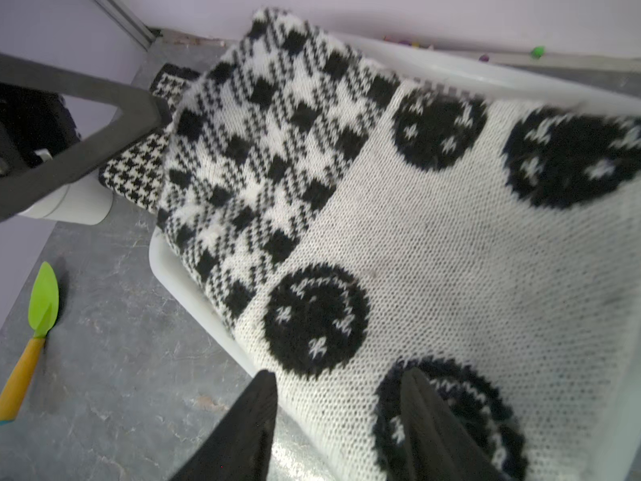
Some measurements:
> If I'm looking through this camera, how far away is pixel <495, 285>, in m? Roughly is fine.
Around 0.14 metres
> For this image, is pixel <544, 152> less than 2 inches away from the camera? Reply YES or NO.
NO
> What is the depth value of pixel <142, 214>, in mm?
Around 438 millimetres
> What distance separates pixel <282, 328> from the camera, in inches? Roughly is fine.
Around 7 inches
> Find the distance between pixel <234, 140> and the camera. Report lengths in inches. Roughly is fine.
Around 9 inches
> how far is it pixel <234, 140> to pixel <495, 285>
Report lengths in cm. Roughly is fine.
Around 21 centimetres
